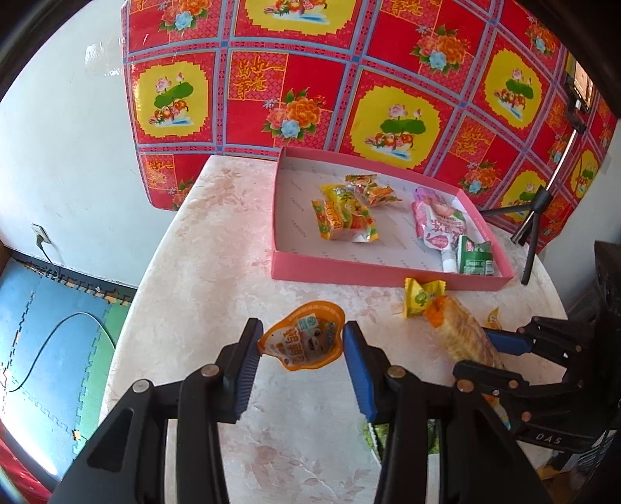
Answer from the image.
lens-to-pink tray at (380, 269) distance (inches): 6.5
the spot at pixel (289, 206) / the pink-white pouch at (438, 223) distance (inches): 6.2
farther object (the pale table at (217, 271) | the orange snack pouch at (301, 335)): pale table
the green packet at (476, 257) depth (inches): 7.7
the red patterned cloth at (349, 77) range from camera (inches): 7.8
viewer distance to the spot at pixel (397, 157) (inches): 10.8
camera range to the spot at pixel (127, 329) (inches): 5.0
